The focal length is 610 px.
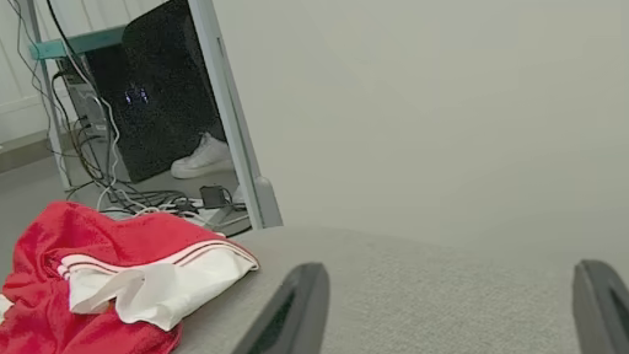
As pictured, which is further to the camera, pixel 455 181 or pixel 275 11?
pixel 275 11

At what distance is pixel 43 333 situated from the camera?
17.71 inches

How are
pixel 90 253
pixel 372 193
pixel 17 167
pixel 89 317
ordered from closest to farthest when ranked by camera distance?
pixel 89 317, pixel 90 253, pixel 372 193, pixel 17 167

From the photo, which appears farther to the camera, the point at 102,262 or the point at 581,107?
the point at 581,107

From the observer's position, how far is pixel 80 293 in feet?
1.467

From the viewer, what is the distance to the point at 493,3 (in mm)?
729

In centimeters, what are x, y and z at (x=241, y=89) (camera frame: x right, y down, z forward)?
(-12.8, -15.8, 117.4)

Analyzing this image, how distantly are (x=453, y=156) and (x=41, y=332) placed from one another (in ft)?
1.902

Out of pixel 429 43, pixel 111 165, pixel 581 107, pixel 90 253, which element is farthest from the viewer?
pixel 111 165

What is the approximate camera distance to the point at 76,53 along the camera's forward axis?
7.041 ft

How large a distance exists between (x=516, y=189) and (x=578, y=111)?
0.149 m

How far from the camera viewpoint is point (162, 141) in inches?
90.10

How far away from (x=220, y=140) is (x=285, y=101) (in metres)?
1.161

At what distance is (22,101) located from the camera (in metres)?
3.136

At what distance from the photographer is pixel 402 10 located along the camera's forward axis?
838 millimetres

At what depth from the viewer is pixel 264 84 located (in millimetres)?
1119

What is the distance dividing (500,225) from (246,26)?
0.553 meters

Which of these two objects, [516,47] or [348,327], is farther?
[516,47]

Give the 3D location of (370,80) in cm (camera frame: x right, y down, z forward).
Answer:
(8.5, -14.5, 93.0)

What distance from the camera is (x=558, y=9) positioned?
0.671 meters

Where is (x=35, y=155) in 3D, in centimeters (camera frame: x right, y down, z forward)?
(-127.8, -8.9, 314.7)

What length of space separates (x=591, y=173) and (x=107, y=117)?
1.876 m

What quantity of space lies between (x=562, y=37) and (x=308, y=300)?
26.59 inches
